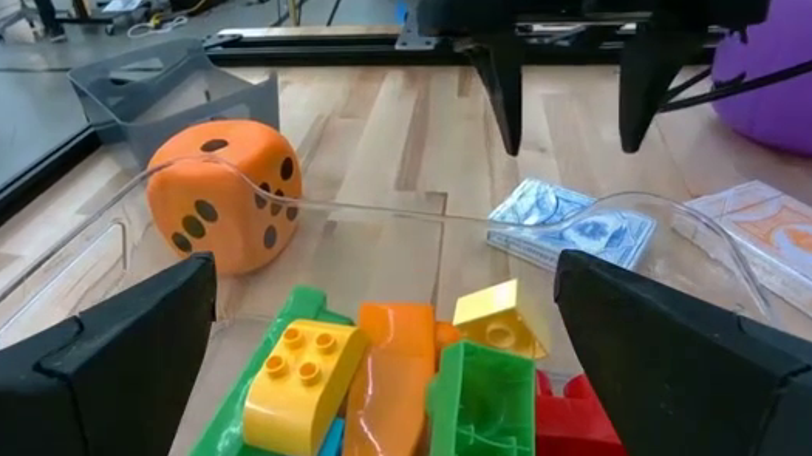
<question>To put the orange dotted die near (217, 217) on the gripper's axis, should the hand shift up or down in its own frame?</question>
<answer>Go down.</answer>
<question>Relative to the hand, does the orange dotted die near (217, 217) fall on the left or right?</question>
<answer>Left, no doubt.</answer>
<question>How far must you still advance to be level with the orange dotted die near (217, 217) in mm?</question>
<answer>Roughly 183 millimetres ahead of the tips.</answer>
